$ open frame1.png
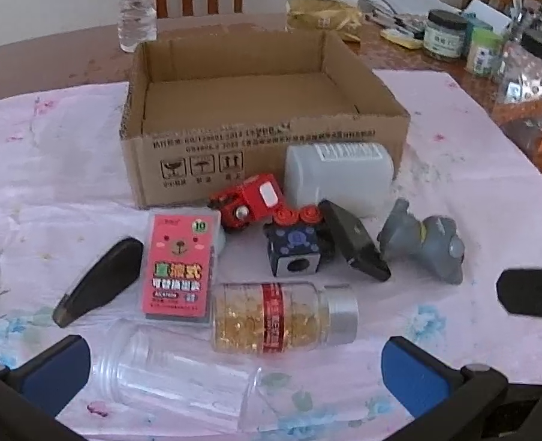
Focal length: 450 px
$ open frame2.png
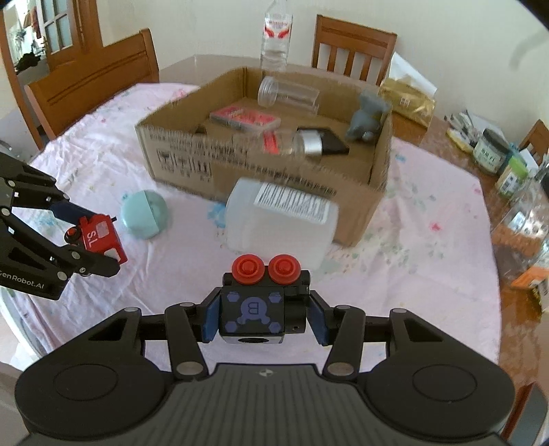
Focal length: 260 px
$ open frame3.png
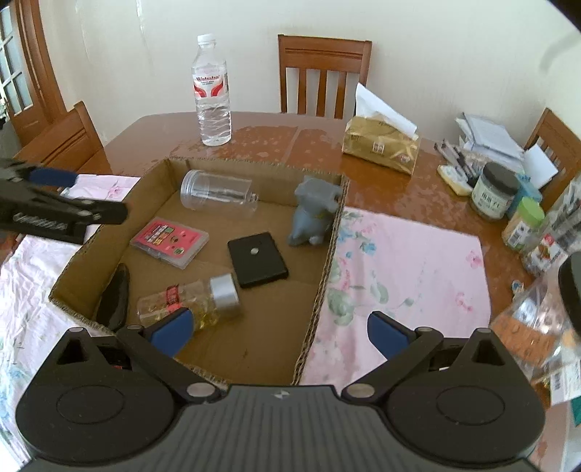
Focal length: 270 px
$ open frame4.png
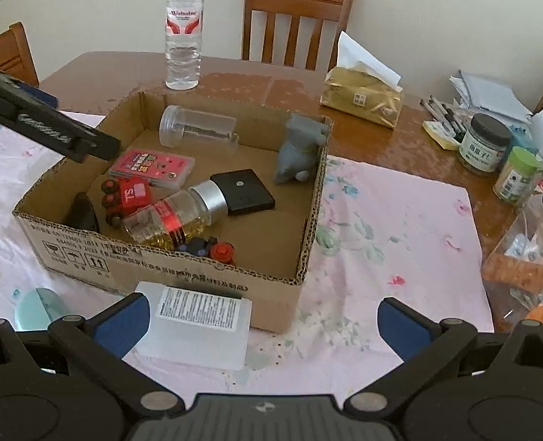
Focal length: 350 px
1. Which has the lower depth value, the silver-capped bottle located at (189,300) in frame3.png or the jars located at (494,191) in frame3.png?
the silver-capped bottle
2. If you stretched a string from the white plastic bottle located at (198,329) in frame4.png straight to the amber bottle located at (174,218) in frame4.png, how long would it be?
4.1 inches
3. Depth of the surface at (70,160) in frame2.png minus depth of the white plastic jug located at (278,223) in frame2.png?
4.7 inches
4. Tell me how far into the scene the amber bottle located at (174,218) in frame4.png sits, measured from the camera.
11.3 inches
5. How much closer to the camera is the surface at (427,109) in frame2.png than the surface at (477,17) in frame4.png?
23.6 inches
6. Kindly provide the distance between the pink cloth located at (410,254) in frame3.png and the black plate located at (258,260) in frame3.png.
7.4 inches
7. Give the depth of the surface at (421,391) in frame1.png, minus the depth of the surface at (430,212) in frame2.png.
-6.7 inches
